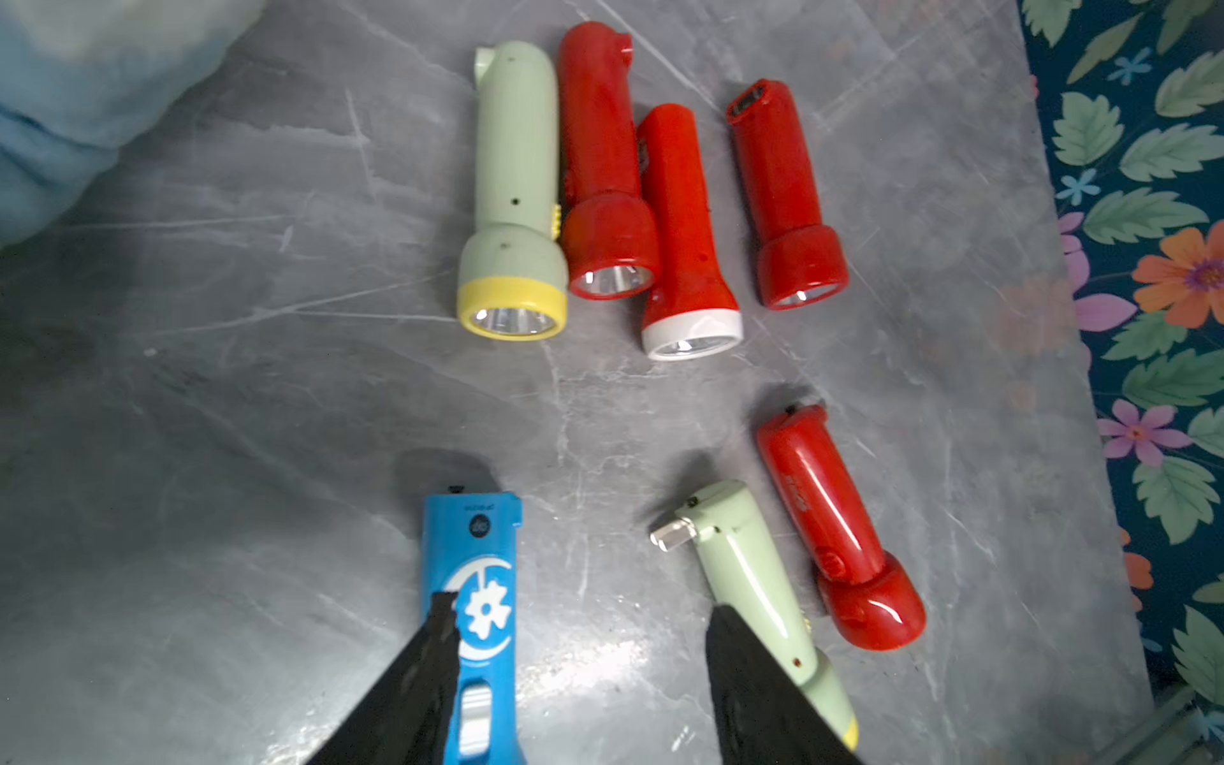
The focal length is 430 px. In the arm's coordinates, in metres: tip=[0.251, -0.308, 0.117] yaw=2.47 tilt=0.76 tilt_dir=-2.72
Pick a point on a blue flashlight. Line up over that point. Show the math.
Blue flashlight: pixel (469, 535)
Spot straight below the gripper: (517, 565)
Error right in the image ≈ -0.018 m
Error up in the image ≈ 0.011 m
Image right, in the arm's axes = (cos(yaw), sin(yaw)) = (cos(2.47), sin(2.47)) = (-0.783, 0.622)
Image up, in the arm's axes = (-sin(yaw), cos(yaw)) = (-0.622, -0.783)
Move = error right × image right + error up × image up = -0.018 × (-0.783, 0.622) + 0.011 × (-0.622, -0.783) = (0.007, -0.020) m
New position = tip + move = (0.251, -0.308) + (0.007, -0.020) = (0.258, -0.328) m
Distance to move = √(0.007² + (-0.020)²) = 0.021 m
Lined up before the move (within 0.02 m)? 0.021 ≥ 0.02, so no
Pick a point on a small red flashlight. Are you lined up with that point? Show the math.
Small red flashlight: pixel (690, 322)
Spot straight below the gripper: (517, 565)
Error right in the image ≈ 0.073 m
Error up in the image ≈ 0.094 m
Image right, in the arm's axes = (cos(yaw), sin(yaw)) = (cos(2.47), sin(2.47)) = (-0.783, 0.622)
Image up, in the arm's axes = (-sin(yaw), cos(yaw)) = (-0.622, -0.783)
Move = error right × image right + error up × image up = 0.073 × (-0.783, 0.622) + 0.094 × (-0.622, -0.783) = (-0.116, -0.028) m
New position = tip + move = (0.251, -0.308) + (-0.116, -0.028) = (0.135, -0.336) m
Distance to move = √((-0.116)² + (-0.028)²) = 0.119 m
Lined up (within 0.02 m)? 0.119 ≥ 0.02, so no
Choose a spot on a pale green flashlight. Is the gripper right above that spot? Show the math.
Pale green flashlight: pixel (512, 261)
Spot straight below the gripper: (517, 565)
Error right in the image ≈ -0.009 m
Error up in the image ≈ 0.106 m
Image right, in the arm's axes = (cos(yaw), sin(yaw)) = (cos(2.47), sin(2.47)) = (-0.783, 0.622)
Image up, in the arm's axes = (-sin(yaw), cos(yaw)) = (-0.622, -0.783)
Move = error right × image right + error up × image up = -0.009 × (-0.783, 0.622) + 0.106 × (-0.622, -0.783) = (-0.059, -0.089) m
New position = tip + move = (0.251, -0.308) + (-0.059, -0.089) = (0.192, -0.397) m
Distance to move = √((-0.059)² + (-0.089)²) = 0.107 m
Lined up (within 0.02 m)? 0.107 ≥ 0.02, so no
